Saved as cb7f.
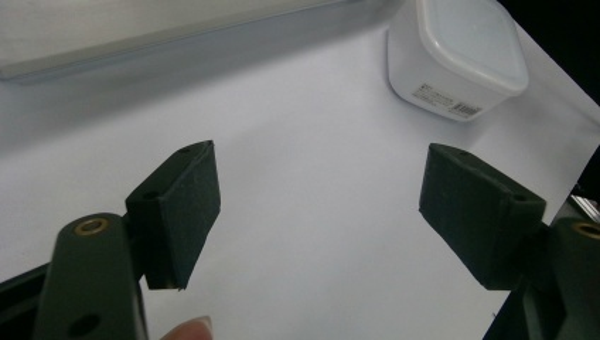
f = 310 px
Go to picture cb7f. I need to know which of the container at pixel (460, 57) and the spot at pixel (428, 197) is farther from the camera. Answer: The container at pixel (460, 57)
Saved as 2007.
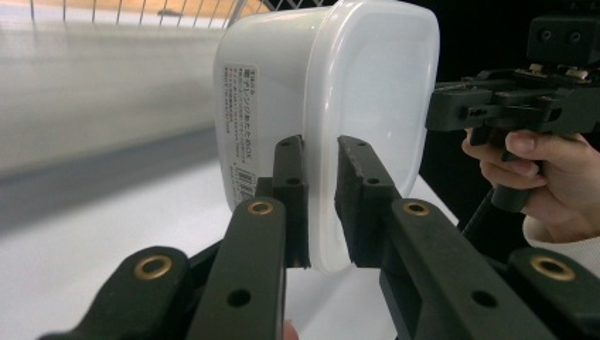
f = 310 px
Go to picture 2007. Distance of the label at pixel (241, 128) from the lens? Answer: 15.9 centimetres
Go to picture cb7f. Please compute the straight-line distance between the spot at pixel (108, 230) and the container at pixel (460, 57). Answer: 26.7 centimetres
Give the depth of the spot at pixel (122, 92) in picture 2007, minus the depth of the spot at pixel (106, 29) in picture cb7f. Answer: 9.7 centimetres
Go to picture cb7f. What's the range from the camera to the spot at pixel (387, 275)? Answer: 21.7 centimetres
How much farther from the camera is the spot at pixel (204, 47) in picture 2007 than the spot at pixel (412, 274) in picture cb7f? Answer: 18.2 centimetres
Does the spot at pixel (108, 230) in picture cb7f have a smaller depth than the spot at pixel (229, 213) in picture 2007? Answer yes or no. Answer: Yes
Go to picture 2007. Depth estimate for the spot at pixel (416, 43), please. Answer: 16.9 centimetres
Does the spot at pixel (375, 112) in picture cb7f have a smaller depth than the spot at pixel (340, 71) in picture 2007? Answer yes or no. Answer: No
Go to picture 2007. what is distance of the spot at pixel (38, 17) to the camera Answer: 29.4 centimetres
